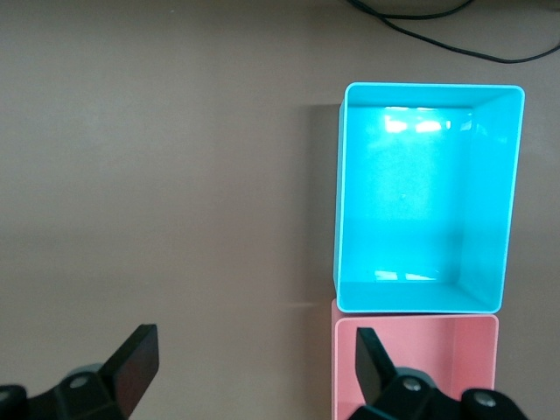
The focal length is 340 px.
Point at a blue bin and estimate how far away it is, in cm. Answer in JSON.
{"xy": [429, 152], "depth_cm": 55.4}
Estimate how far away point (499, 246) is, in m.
0.48
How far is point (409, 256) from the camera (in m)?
0.58
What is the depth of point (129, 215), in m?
0.57
